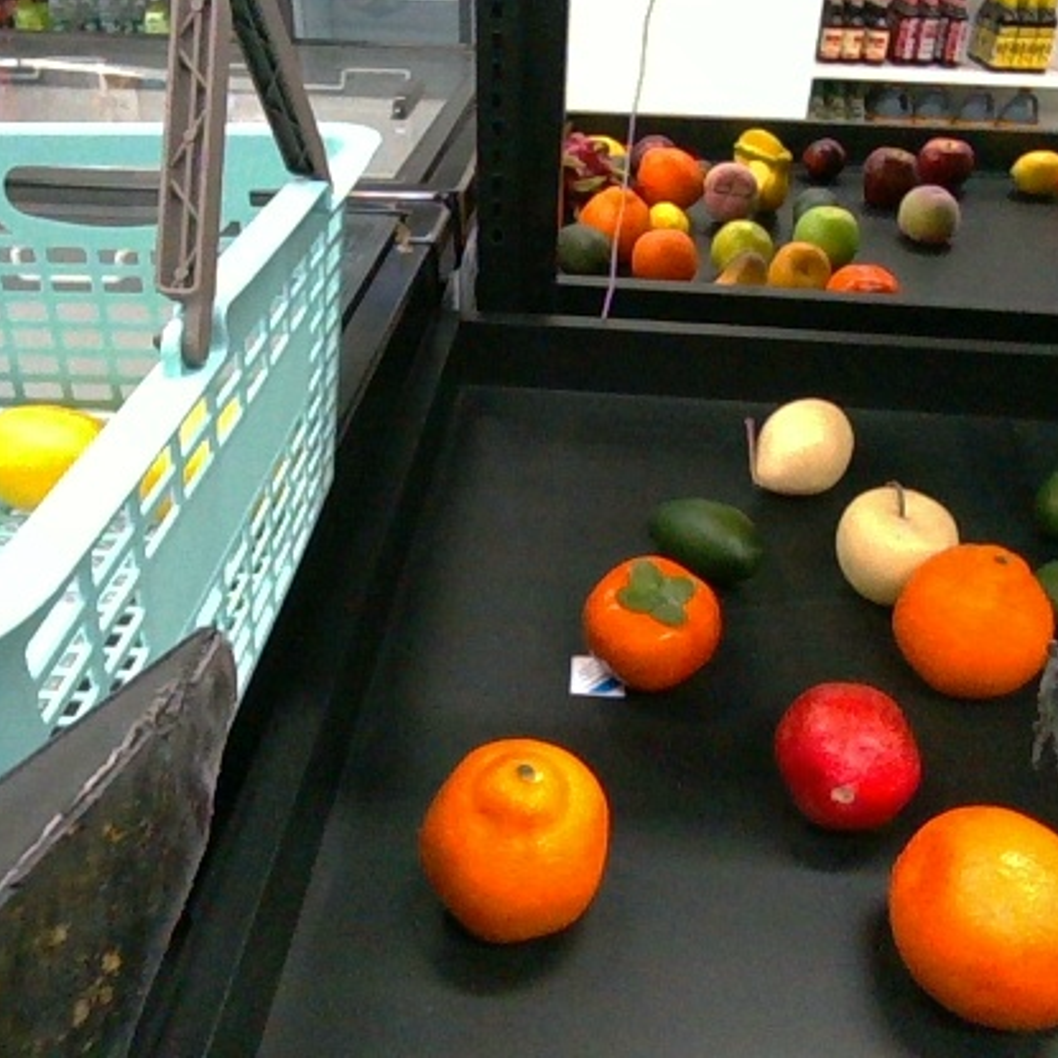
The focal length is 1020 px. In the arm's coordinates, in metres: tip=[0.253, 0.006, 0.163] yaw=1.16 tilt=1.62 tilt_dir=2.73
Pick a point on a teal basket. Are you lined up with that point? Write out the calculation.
Teal basket: pixel (115, 572)
Where the gripper would land if lowered straight down: below the image
Error right in the image ≈ -0.121 m
Error up in the image ≈ 0.146 m
Image right, in the arm's axes = (cos(yaw), sin(yaw)) = (cos(1.16), sin(1.16)) = (0.399, 0.917)
Image up, in the arm's axes = (-sin(yaw), cos(yaw)) = (-0.917, 0.399)
Move = error right × image right + error up × image up = -0.121 × (0.399, 0.917) + 0.146 × (-0.917, 0.399) = (-0.182, -0.053) m
Target = tip + move = (0.253, 0.006) + (-0.182, -0.053) = (0.071, -0.047) m
Length of the move = √((-0.182)² + (-0.053)²) = 0.190 m
Lined up (within 0.02 m)? 0.190 ≥ 0.02, so no
